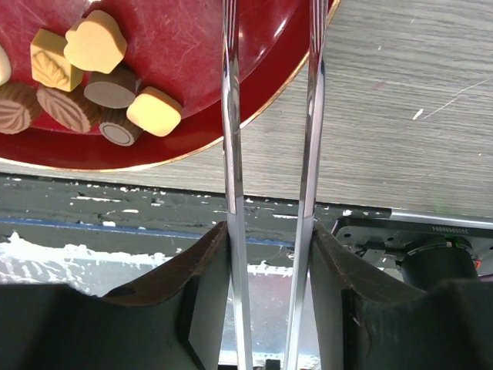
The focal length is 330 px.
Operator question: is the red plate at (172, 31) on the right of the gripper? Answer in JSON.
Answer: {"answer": false}
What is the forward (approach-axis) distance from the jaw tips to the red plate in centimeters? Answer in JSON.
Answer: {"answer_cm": 8.6}
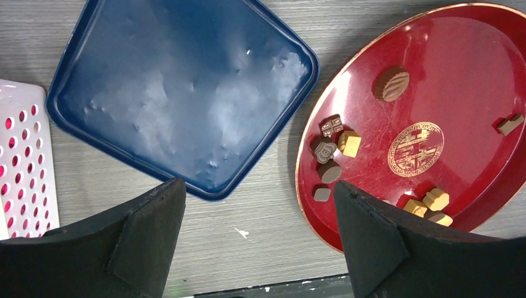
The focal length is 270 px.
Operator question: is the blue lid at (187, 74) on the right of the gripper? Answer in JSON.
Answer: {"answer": false}
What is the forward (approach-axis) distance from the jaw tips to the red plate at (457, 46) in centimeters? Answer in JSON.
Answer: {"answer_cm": 16.9}
